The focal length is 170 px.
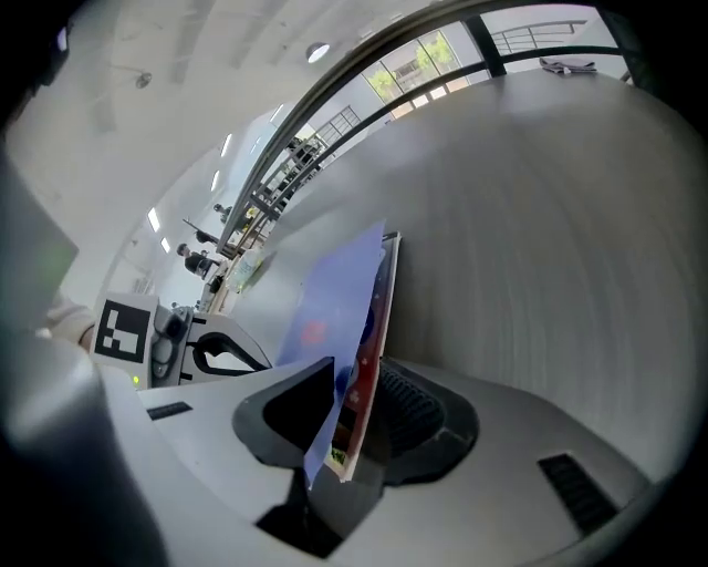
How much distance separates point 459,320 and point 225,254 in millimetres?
2588

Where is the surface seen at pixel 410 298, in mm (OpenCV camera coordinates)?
(44, 16, 128)

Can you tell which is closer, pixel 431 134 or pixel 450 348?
pixel 450 348

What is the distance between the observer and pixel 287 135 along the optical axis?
0.57m

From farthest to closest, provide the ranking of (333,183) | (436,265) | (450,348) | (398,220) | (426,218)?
(333,183) > (398,220) > (426,218) > (436,265) > (450,348)

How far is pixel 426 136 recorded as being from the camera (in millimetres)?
234

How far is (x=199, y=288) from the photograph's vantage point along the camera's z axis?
4292 mm

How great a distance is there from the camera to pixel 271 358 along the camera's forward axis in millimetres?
220

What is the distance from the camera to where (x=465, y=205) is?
0.13 meters

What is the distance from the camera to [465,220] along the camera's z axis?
125 millimetres

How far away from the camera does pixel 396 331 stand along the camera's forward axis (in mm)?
123

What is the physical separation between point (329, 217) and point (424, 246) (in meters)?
0.23

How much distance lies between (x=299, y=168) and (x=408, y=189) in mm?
4254

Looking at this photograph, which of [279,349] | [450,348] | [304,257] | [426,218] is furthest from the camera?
[304,257]

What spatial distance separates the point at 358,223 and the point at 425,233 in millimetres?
111

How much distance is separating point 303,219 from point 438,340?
1.399 feet

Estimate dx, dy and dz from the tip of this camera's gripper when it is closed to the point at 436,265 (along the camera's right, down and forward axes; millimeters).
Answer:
(72, -63, 20)

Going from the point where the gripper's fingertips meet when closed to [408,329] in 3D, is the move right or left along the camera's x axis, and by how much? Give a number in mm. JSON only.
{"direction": "right", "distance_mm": 46}

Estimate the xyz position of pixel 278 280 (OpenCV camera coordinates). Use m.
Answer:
(-0.164, 0.006, 0.337)

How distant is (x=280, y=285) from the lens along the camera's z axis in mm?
318

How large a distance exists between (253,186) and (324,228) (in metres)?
0.93

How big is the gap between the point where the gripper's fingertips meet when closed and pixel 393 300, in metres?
0.06

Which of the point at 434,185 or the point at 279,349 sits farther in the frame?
the point at 279,349

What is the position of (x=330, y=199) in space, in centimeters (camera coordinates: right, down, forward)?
(-5.8, -18.1, 36.6)

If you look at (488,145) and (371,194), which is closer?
(488,145)

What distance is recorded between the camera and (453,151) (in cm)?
17.3

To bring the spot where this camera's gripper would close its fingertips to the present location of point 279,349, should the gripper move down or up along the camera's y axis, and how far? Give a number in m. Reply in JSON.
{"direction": "down", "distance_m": 0.047}
